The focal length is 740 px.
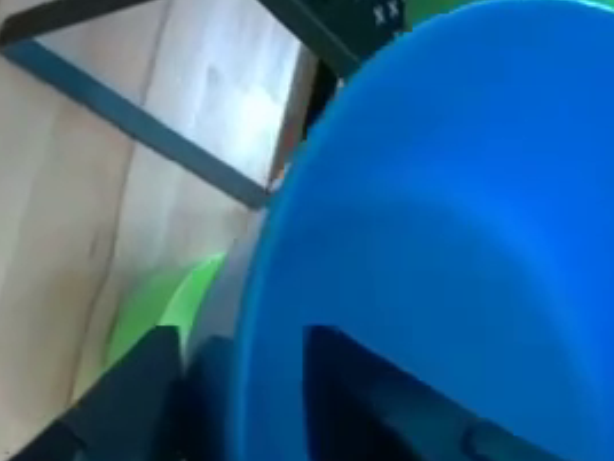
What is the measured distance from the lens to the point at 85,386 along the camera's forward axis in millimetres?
356

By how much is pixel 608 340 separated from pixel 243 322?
3.81 inches

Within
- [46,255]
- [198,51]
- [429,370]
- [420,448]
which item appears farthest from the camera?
[198,51]

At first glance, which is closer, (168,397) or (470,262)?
(168,397)

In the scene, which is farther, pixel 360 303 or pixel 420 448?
pixel 360 303

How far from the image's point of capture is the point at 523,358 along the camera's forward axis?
0.149 m

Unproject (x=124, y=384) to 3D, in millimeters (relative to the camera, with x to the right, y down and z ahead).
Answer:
(-20, 17, 81)

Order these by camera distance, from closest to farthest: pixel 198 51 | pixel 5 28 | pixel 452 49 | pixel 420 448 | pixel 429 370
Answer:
pixel 420 448, pixel 452 49, pixel 429 370, pixel 5 28, pixel 198 51

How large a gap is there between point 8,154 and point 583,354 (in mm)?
255

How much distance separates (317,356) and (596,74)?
6.9cm

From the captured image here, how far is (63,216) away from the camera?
34.4cm

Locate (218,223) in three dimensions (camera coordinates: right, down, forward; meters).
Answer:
(-0.053, -0.004, 0.436)

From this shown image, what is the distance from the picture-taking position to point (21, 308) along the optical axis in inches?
12.81

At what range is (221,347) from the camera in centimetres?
8.2

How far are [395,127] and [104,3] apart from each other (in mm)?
181

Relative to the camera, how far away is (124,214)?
1.234ft

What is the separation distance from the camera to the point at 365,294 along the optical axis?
0.437 ft

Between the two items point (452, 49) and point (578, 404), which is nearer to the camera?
point (452, 49)

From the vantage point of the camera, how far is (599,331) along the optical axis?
15.2cm

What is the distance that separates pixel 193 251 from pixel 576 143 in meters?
0.302

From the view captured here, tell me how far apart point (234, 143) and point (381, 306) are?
32.4 cm

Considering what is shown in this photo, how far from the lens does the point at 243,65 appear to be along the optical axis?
17.79 inches

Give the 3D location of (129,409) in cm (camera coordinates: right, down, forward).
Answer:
(-1.8, 1.8, 7.5)
